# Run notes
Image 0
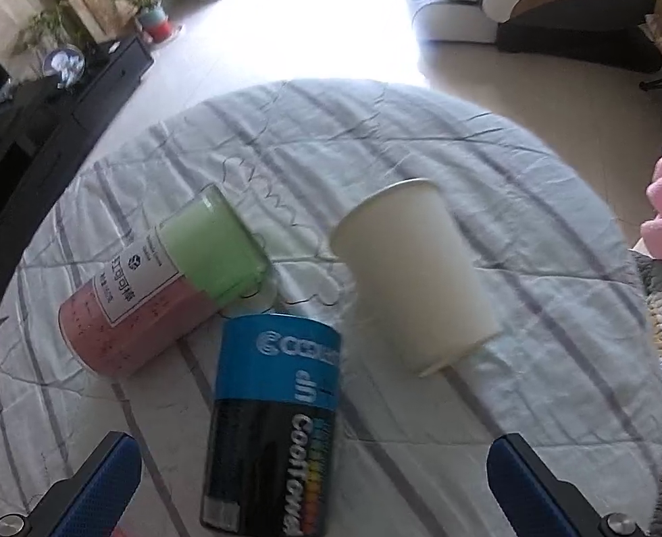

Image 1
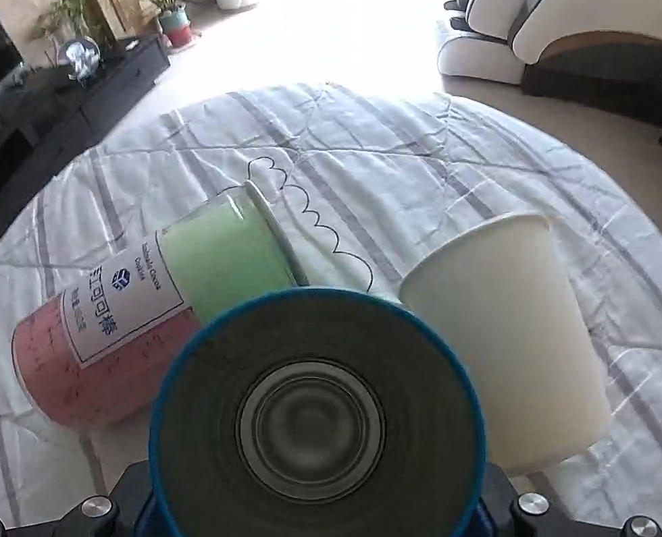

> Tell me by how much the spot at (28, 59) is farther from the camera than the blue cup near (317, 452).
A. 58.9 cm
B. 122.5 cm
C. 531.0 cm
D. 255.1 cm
B
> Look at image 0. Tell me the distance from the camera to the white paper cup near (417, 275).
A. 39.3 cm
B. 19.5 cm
B
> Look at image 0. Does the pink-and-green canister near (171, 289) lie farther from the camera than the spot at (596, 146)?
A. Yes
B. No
B
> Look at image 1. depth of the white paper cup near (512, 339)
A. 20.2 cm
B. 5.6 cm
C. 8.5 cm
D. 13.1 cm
D
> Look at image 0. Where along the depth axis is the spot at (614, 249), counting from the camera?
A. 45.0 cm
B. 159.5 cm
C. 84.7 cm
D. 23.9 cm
D
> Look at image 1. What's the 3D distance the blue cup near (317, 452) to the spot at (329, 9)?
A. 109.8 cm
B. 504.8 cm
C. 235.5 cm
C
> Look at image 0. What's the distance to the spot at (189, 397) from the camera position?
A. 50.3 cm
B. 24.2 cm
B
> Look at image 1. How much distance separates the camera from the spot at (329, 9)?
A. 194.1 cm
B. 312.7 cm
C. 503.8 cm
A
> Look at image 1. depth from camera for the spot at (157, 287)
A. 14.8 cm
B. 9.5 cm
A
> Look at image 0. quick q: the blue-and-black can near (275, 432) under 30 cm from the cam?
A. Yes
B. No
A
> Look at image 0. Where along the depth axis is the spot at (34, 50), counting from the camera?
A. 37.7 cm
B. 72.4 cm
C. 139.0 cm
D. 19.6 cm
C
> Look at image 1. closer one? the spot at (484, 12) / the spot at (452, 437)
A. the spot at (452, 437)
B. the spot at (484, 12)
A
